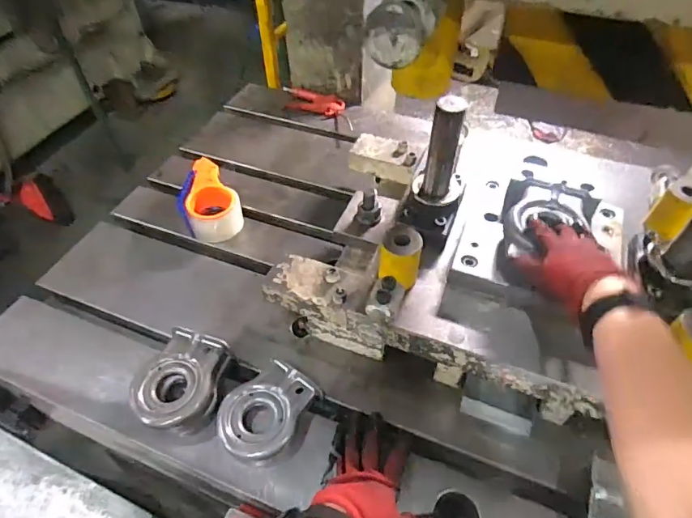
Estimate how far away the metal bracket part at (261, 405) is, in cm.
57.4
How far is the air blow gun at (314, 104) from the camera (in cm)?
106.2
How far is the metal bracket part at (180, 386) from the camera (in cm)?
59.4
